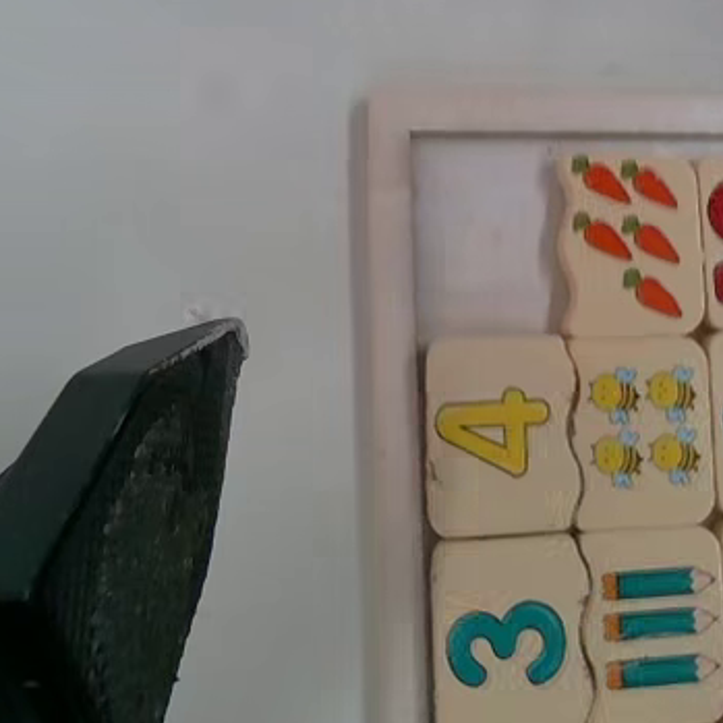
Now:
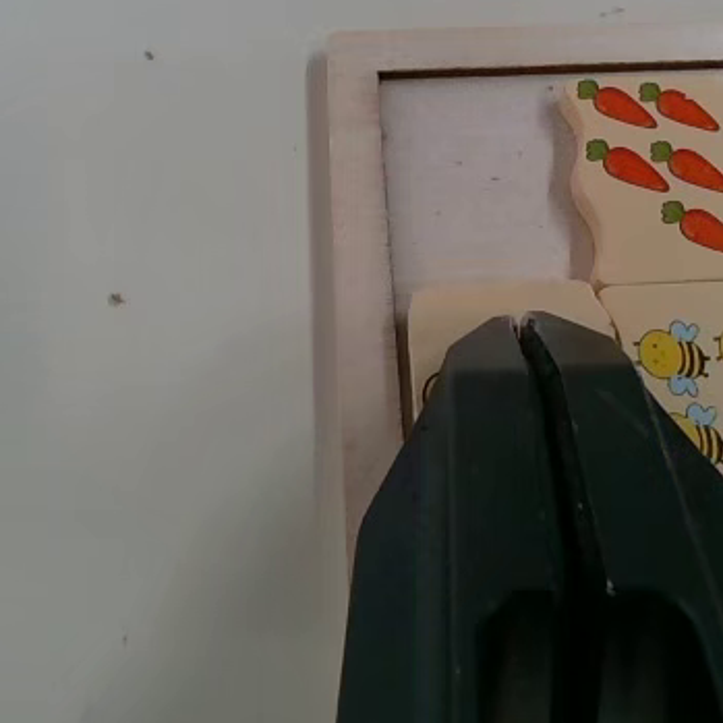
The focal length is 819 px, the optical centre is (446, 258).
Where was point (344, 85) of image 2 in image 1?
[383, 145]
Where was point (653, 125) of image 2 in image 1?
[628, 201]
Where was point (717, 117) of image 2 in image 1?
[678, 195]
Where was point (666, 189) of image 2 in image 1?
[629, 258]
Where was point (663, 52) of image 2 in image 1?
[646, 124]
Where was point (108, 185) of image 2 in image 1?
[191, 226]
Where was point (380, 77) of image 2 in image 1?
[411, 136]
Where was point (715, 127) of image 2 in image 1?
[675, 205]
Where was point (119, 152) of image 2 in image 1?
[197, 195]
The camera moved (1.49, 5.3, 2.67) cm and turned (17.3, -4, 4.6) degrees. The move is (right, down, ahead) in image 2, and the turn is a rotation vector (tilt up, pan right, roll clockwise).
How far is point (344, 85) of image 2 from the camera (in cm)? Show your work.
Match in image 1: (383, 145)
Lens distortion: small
With the camera's turn undone = (383, 145) rotated by (-17.3, 4, -4.6) degrees = (442, 397)
Parallax in y = 397 - 85 = 312 px
Pixels from centre = 397 - 258 = 139 px
Depth = (focal length · move down - pixels from centre · move ahead) / parallax = (819 · 5.3 - 139 · 2.67) / 312 = (4340.7 - 371.13) / 312 = 3969.57 / 312 = 12.7 cm
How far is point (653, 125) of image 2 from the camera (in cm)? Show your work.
Match in image 1: (628, 201)
Lens distortion: small
With the camera's turn undone = (628, 201) rotated by (-17.3, 4, -4.6) degrees = (699, 435)
Parallax in y = 435 - 125 = 310 px
Pixels from centre = 435 - 258 = 177 px
Depth = (focal length · move down - pixels from centre · move ahead) / parallax = (819 · 5.3 - 177 · 2.67) / 310 = (4340.7 - 472.59) / 310 = 3868.11 / 310 = 12.5 cm
